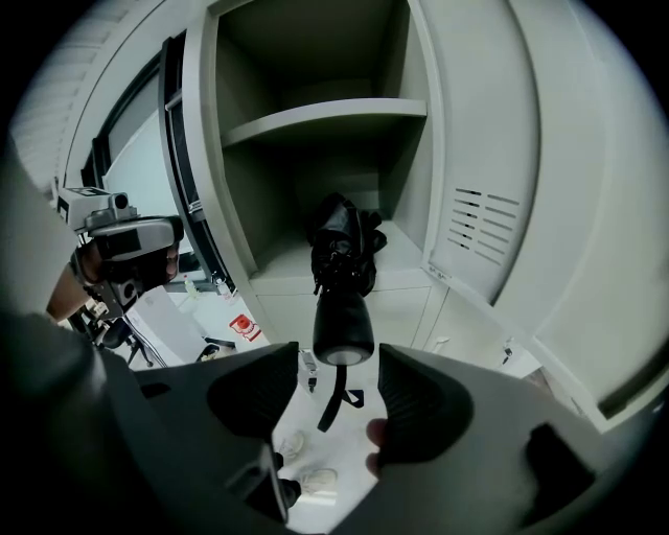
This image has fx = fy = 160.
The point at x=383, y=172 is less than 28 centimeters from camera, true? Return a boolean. false
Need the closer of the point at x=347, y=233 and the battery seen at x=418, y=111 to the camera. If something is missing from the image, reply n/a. n/a
